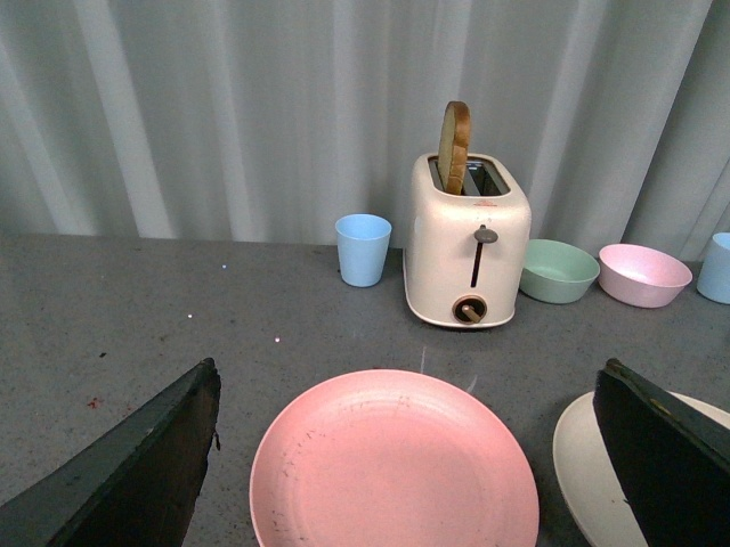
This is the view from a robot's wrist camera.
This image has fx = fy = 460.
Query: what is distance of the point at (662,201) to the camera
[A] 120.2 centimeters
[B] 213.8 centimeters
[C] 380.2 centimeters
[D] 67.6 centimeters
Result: [D]
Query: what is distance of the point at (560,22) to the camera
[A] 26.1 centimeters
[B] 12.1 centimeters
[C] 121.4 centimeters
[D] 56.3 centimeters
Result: [D]
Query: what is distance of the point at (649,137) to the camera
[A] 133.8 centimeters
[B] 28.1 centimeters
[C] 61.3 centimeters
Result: [C]
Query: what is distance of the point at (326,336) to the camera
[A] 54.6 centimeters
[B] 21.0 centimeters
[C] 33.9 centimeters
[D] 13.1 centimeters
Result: [A]
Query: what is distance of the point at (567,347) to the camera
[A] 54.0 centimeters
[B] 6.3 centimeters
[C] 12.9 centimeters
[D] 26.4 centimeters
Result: [A]
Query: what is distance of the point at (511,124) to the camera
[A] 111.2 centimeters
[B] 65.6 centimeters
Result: [B]
